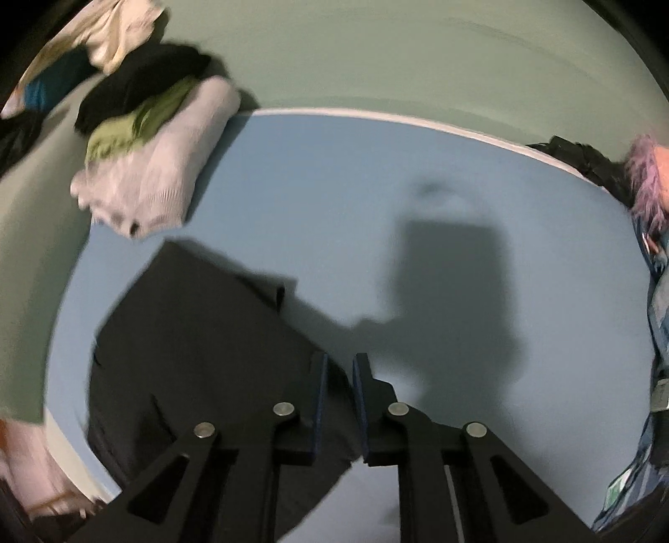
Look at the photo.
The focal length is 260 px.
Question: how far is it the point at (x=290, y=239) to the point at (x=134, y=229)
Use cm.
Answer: Approximately 22.3 centimetres

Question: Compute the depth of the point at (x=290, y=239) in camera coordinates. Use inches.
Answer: Approximately 9.0 inches

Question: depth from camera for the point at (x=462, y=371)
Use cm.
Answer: Approximately 17.3 centimetres

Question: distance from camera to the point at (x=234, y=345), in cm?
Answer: Approximately 18.3 centimetres

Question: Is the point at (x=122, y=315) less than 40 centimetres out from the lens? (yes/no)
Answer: Yes

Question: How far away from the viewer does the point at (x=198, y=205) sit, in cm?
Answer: Approximately 26.0 centimetres

